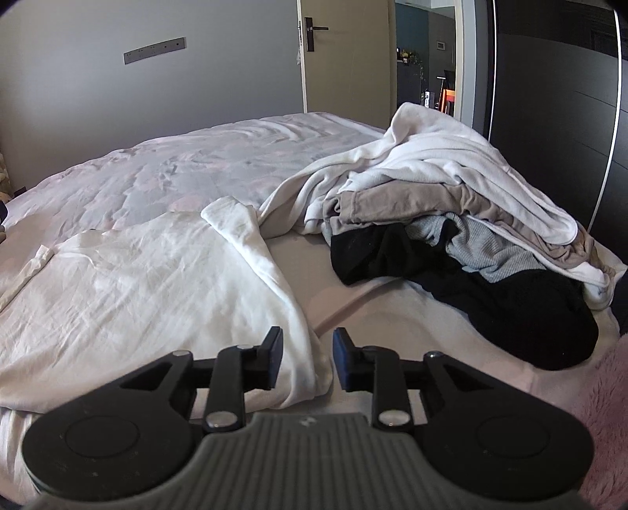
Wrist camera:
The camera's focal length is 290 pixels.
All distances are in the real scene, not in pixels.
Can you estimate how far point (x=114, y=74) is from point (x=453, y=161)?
83 inches

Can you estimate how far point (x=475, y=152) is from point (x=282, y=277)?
10 inches

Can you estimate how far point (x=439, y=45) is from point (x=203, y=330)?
255 inches

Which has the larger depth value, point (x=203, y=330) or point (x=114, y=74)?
point (x=114, y=74)

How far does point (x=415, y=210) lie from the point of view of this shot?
11 inches

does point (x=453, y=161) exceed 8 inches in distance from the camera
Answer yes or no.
yes

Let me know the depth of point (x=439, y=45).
164 inches

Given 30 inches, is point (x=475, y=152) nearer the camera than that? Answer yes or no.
yes

